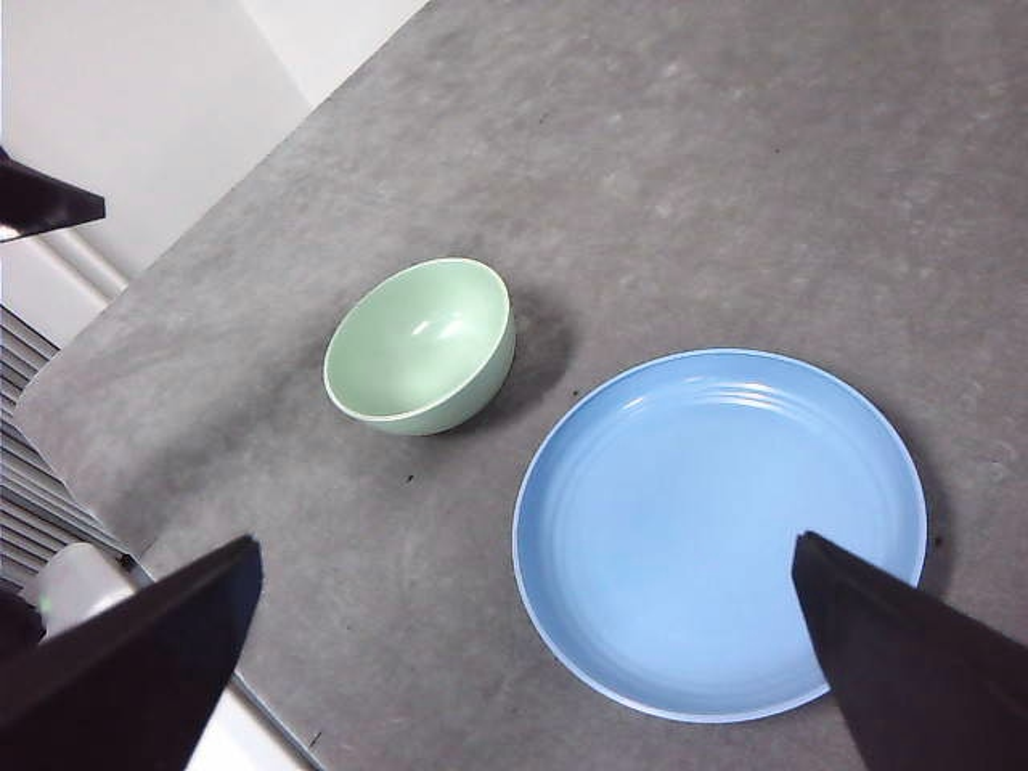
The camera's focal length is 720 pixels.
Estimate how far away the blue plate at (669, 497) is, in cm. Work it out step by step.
True size ≈ 19.6 cm
Edges: (587, 683), (837, 380)
Size in the image = sqrt((837 - 587)^2 + (683 - 380)^2) = 393 px
Distance = focal length * true size / size in the image = 720 * 19.6 / 393 = 35.9 cm
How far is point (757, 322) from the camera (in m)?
0.445
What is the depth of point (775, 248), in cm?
47.4
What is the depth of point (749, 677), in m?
0.324
